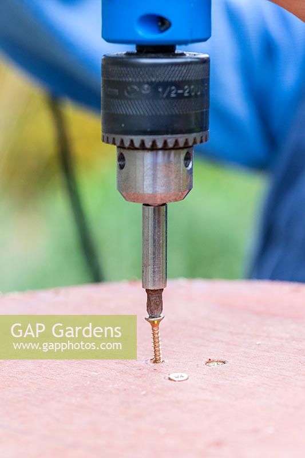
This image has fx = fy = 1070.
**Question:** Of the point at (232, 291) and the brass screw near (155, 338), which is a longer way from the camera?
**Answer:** The point at (232, 291).

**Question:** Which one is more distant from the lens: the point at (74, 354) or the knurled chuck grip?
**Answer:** The point at (74, 354).

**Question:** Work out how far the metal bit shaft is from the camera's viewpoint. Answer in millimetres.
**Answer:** 437 millimetres.

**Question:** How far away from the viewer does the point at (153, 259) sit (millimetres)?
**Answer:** 438 millimetres.

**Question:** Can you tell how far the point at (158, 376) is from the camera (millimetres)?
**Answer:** 452 millimetres.

